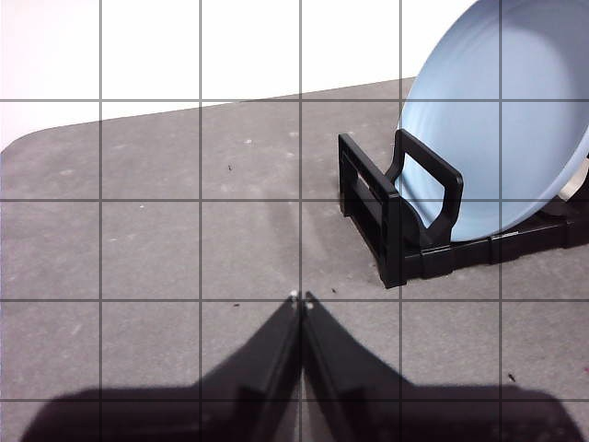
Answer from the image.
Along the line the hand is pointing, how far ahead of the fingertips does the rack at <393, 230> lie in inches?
~5.9 inches.

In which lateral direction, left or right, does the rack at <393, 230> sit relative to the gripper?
Right.

